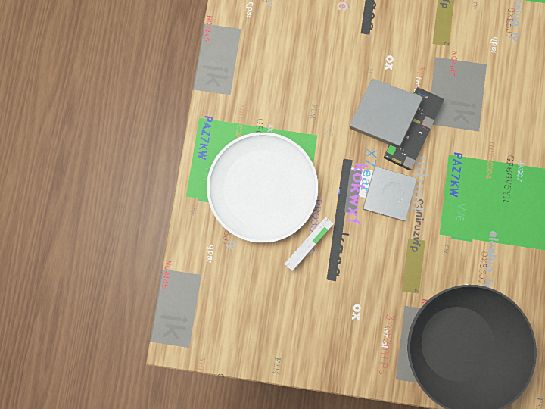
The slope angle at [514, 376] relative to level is 66 degrees.
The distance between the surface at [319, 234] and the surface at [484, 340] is 28 cm.
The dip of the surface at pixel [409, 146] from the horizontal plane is 0 degrees.
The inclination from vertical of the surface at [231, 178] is 90 degrees.
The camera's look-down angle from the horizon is 83 degrees.
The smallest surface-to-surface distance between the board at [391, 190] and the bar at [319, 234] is 5 cm.
